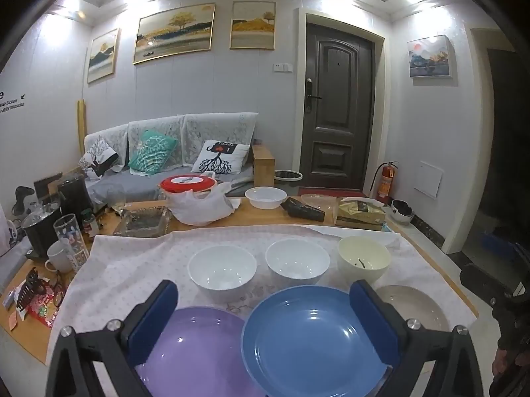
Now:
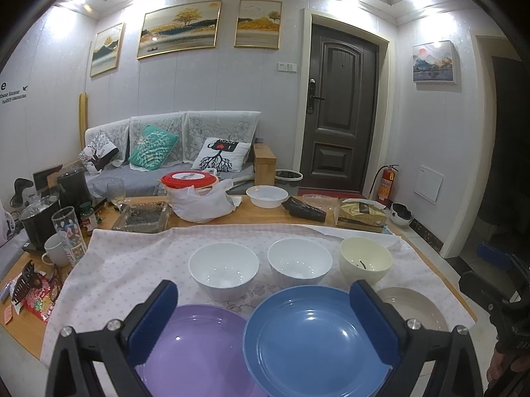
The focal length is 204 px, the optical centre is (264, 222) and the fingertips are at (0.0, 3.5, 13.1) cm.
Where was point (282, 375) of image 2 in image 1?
[279, 375]
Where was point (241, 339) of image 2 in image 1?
[239, 340]
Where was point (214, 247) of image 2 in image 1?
[213, 250]
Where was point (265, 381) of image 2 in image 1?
[264, 381]
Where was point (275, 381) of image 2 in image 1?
[273, 380]
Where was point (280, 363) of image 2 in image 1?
[278, 363]
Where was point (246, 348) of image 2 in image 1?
[244, 349]
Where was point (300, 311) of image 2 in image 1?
[298, 311]
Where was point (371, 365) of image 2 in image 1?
[370, 364]
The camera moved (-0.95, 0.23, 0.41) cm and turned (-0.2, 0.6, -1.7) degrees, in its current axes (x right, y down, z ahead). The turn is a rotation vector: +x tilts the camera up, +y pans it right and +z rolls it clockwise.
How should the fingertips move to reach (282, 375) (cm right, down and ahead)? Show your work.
Match in image 1: (279, 375)
Lens distortion: large, but it has little effect on this depth
With the camera's turn undone = (279, 375) rotated by (0.2, -0.6, 1.7) degrees = (272, 374)
Parallax in x = 272 - 282 = -10 px
Pixels from centre = 272 - 264 = 8 px
Depth = (focal length × move right - pixels from centre × move ahead) / parallax = (204 × (-0.95) - 8 × 0.41) / (-10) = (-193.8 - 3.28) / (-10) = -197.08 / (-10) = 19.7 cm
Right of the camera ≈ 2.2 cm
Down from the camera ≈ 18.9 cm
From the fingertips = (right, down, depth) - fingertips = (2.2, 18.9, 19.7) - (0.0, 3.5, 13.1) = (2.2, 15.4, 6.6) cm
Would the fingertips close on that exact spot? no
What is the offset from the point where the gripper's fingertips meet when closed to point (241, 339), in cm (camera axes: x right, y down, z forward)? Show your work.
Match in image 1: (239, 340)
Lens distortion: too large to triangulate
Estimated depth ≈ 25.5 cm
Right of the camera ≈ -3.2 cm
Down from the camera ≈ 16.9 cm
From the fingertips = (right, down, depth) - fingertips = (-3.2, 16.9, 25.5) - (0.0, 3.5, 13.1) = (-3.2, 13.4, 12.4) cm
Would the fingertips close on that exact spot? no
